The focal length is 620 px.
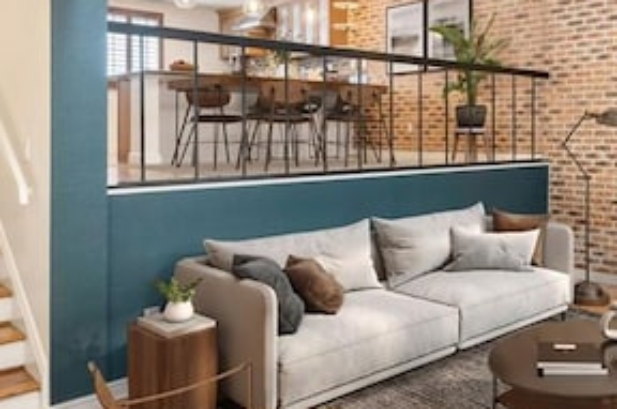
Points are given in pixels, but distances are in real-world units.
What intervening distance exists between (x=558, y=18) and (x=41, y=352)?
16.6 feet

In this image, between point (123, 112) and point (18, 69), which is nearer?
point (18, 69)

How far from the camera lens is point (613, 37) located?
522 centimetres

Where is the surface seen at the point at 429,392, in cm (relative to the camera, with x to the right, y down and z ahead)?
(69, 103, 347)

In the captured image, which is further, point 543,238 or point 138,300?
point 543,238

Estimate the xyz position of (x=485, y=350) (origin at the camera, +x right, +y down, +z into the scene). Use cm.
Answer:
(117, 95, 400)

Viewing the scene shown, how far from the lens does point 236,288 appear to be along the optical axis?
3.24m

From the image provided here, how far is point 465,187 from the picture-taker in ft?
17.1

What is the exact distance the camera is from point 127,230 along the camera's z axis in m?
3.67

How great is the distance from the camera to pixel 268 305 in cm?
306

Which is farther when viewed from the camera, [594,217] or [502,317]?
[594,217]

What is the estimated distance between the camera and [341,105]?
6528 mm

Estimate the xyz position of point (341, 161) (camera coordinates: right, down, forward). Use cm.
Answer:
(38, -46, 658)

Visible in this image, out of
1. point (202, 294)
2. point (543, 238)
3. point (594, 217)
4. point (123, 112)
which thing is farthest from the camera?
point (123, 112)

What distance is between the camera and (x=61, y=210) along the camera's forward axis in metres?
3.46

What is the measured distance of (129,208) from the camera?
144 inches

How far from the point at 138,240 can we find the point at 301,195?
3.44 ft

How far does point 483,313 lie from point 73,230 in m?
2.39

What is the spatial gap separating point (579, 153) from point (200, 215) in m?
3.76

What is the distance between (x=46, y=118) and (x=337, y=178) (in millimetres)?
1803

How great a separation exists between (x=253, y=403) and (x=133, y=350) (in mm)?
636

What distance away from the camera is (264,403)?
315 cm

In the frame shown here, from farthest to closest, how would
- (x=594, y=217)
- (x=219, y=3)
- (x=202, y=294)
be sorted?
(x=219, y=3)
(x=594, y=217)
(x=202, y=294)
